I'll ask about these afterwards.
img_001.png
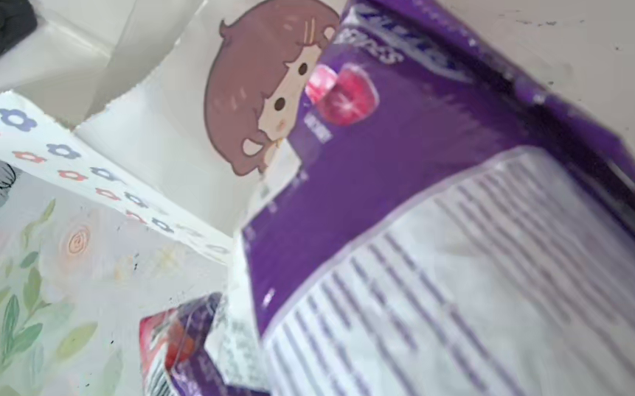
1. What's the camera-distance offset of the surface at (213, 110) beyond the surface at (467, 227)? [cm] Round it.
11
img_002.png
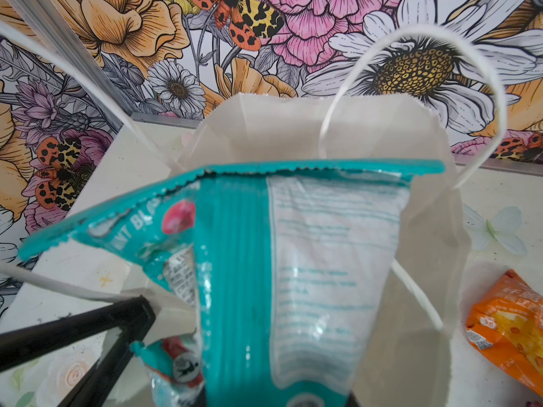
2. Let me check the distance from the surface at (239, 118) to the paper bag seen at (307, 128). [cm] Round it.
5
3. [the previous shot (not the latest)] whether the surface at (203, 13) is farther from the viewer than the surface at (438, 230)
yes
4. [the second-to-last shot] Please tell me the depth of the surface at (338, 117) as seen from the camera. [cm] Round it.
8
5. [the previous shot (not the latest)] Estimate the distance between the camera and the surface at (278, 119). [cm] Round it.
20
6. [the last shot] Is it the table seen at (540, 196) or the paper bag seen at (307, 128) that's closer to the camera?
paper bag
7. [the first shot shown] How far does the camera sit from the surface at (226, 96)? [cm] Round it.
18
